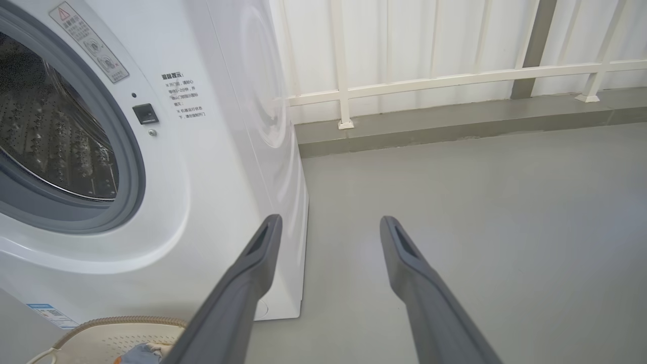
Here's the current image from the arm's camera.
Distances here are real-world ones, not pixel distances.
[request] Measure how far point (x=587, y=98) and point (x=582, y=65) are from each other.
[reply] About 5.6 inches.
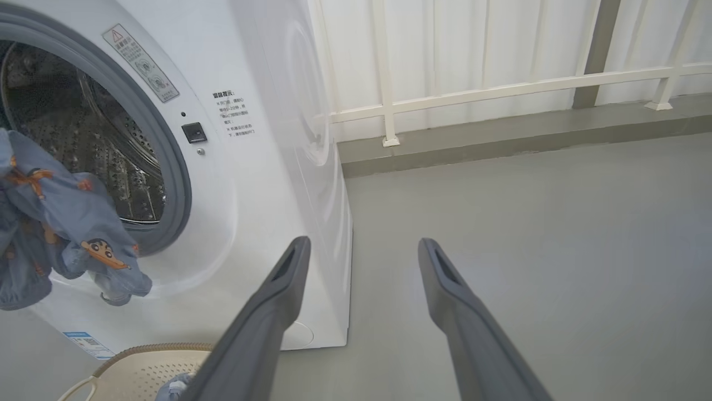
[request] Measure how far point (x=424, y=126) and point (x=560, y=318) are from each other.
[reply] About 36.3 inches.
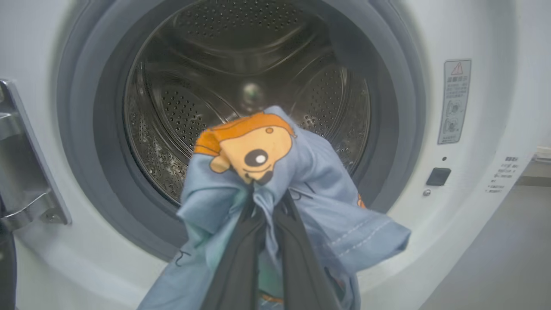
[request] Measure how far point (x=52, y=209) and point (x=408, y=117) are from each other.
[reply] About 13.0 inches.
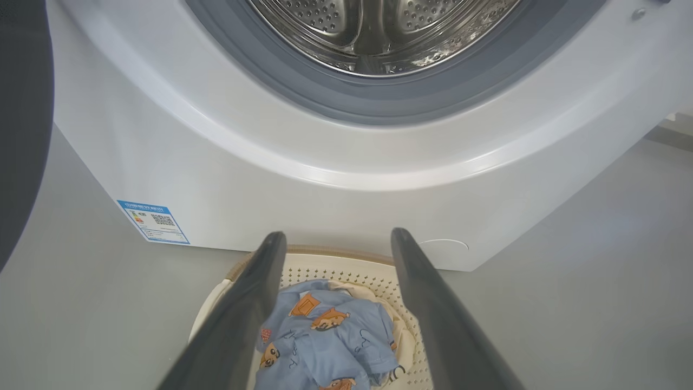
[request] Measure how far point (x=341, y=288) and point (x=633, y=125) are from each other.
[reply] About 14.8 inches.
